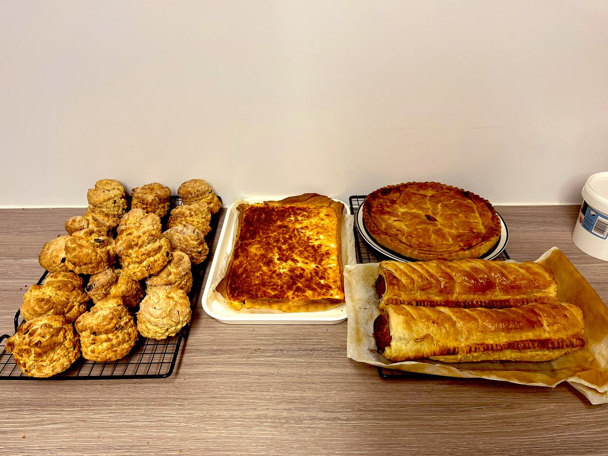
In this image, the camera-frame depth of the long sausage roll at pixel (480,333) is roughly 67.6 centimeters.
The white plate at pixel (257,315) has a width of 23.5 centimeters.
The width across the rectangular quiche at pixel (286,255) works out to 22.6 centimeters.
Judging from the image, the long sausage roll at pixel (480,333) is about 27.8 centimeters long.
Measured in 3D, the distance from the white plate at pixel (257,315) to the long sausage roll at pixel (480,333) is 31.7 centimeters.
